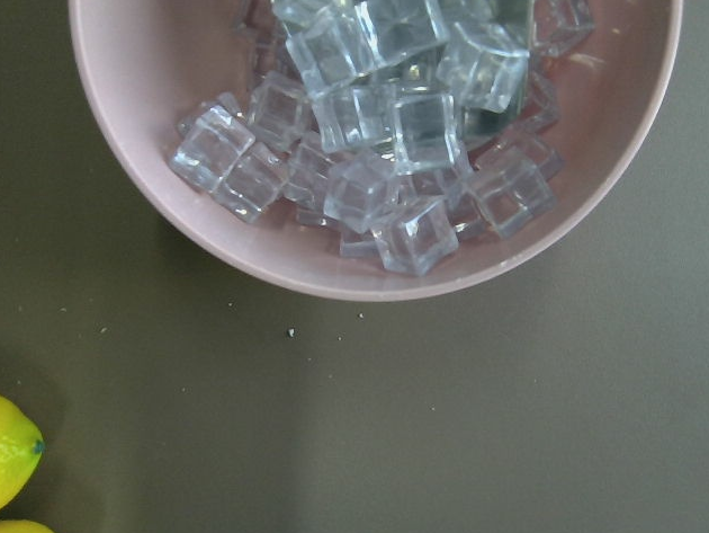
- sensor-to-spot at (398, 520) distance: 28.0 cm
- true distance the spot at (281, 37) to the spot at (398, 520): 24.8 cm
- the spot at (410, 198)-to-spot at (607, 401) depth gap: 8.0 cm
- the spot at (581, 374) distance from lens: 27.4 cm
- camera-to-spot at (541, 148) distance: 20.2 cm
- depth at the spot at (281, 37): 22.6 cm
